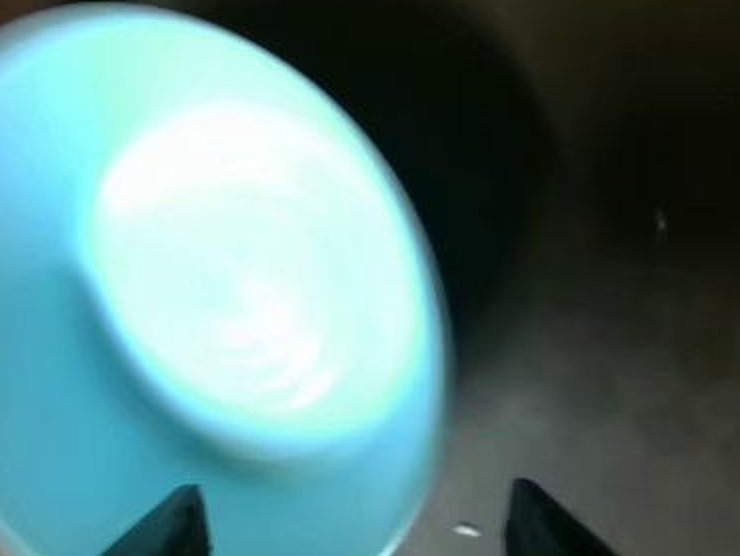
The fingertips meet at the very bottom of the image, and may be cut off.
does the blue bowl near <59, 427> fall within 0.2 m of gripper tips yes
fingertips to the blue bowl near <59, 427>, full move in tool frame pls 0.072 m to the left, 0.025 m down, 0.062 m forward
